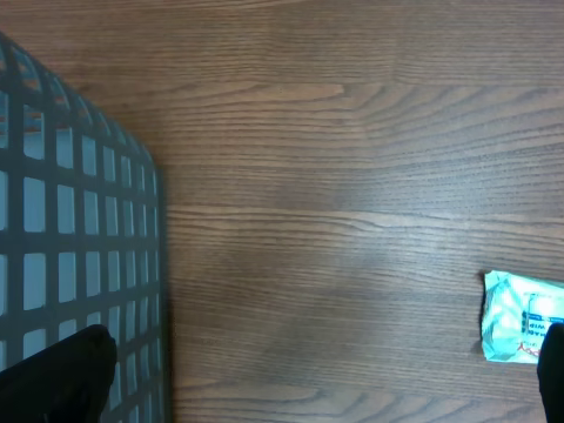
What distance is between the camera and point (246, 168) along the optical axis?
374 millimetres

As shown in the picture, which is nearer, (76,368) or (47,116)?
(76,368)

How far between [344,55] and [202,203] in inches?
7.84

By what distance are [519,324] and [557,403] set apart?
18mm

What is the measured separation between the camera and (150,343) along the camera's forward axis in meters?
0.310

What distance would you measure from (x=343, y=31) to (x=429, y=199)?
0.183 m

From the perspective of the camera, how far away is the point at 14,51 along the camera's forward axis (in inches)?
8.07

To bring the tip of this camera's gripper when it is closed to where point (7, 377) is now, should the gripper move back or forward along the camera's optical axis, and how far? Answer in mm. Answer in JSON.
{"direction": "back", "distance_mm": 23}

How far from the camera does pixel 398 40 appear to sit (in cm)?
35.8

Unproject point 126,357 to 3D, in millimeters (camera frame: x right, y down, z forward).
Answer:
(-105, 99, 267)

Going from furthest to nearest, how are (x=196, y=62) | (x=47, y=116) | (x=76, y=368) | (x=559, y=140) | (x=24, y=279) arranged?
(x=196, y=62), (x=559, y=140), (x=47, y=116), (x=24, y=279), (x=76, y=368)

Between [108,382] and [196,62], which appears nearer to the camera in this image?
[108,382]

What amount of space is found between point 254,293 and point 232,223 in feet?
0.227

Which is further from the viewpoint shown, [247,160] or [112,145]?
[247,160]

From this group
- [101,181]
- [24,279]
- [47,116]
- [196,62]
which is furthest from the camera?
[196,62]

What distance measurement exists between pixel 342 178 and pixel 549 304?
0.204 metres

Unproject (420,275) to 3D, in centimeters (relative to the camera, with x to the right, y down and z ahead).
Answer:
(12.5, 5.8, 33.5)

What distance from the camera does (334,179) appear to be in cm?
35.7

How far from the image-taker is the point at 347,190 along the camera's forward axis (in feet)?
1.162

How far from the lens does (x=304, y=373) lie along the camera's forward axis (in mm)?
347

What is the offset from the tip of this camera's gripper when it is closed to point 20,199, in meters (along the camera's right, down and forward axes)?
(-0.128, -0.040, 0.091)

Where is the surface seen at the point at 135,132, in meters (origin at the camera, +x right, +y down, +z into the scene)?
(-0.146, -0.080, 0.398)

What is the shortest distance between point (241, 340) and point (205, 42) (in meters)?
0.296

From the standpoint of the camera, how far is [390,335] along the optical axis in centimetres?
33.6

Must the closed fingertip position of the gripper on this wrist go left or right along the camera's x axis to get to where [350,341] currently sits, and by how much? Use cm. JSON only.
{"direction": "right", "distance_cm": 5.5}

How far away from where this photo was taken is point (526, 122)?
12.96 inches

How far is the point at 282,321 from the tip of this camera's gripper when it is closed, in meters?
0.269
